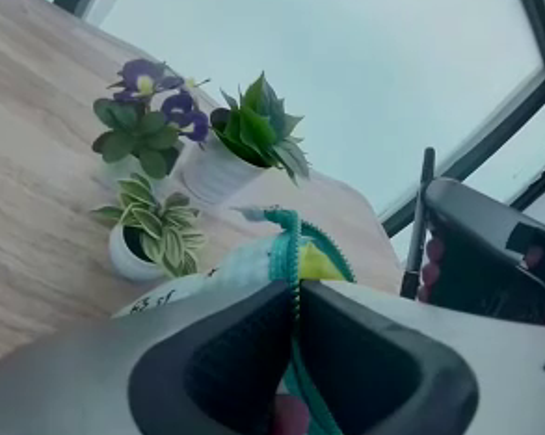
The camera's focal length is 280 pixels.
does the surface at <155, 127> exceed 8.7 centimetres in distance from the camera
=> yes
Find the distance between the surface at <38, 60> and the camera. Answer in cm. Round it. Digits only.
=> 28
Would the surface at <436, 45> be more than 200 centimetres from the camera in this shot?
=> no
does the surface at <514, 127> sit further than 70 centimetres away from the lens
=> yes
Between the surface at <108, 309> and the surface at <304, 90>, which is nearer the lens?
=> surface at <108, 309>
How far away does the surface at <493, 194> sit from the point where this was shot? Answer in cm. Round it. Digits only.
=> 147
